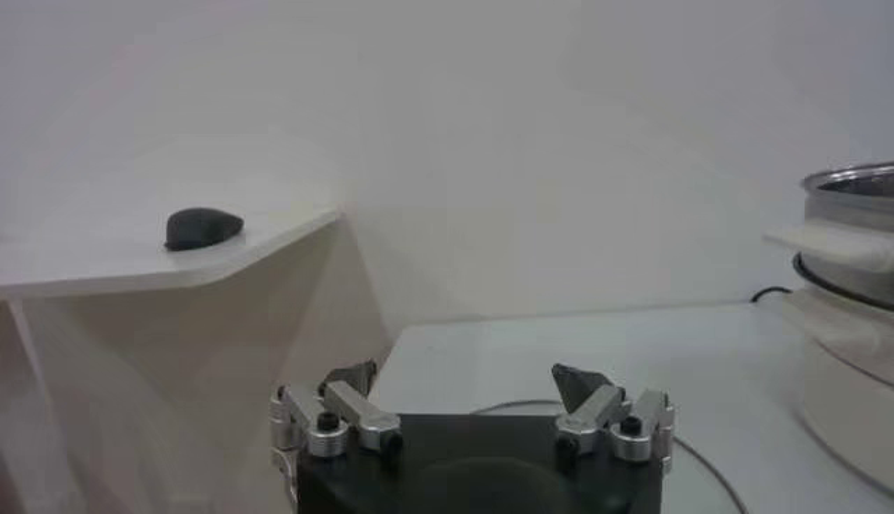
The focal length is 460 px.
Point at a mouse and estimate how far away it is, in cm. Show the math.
Pixel: (203, 226)
Edge pixels: (166, 229), (240, 229)
Size in pixels = 240 - 166 = 74 px
Real size ≈ 7.9 cm
Depth = focal length × real size / size in pixels = 460 × 7.9 / 74 = 49.1 cm
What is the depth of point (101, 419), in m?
0.88
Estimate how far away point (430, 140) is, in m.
0.68
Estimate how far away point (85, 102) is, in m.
0.69
